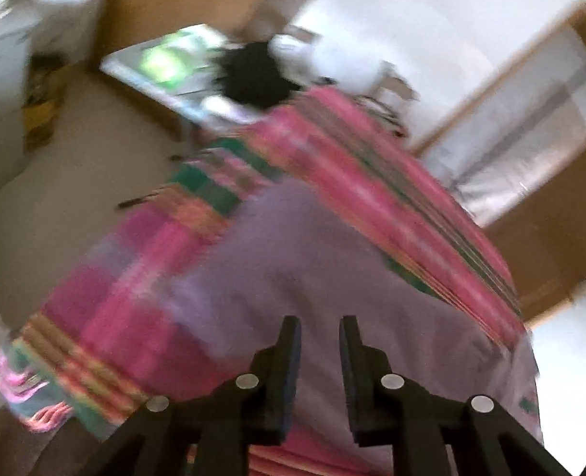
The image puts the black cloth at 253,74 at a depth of 24.3 in.
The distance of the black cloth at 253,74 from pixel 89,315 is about 25.3 in.
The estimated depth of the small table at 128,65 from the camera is 18.6 in.
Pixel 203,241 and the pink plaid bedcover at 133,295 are 2.8 in apart.
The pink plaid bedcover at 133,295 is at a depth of 6.5 in.
